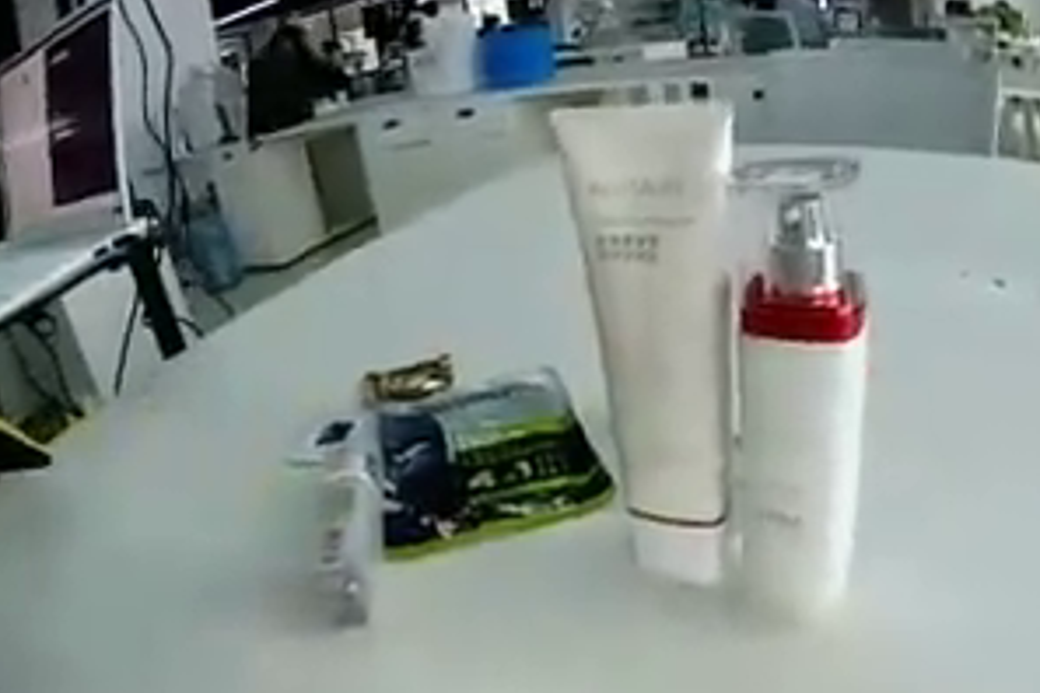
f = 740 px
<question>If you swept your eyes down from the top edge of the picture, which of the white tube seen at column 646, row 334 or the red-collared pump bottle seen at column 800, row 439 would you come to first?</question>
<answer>the white tube</answer>
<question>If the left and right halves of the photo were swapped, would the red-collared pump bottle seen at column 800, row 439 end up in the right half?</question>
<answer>no</answer>
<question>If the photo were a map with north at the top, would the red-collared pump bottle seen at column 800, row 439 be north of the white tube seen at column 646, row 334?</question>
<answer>no</answer>
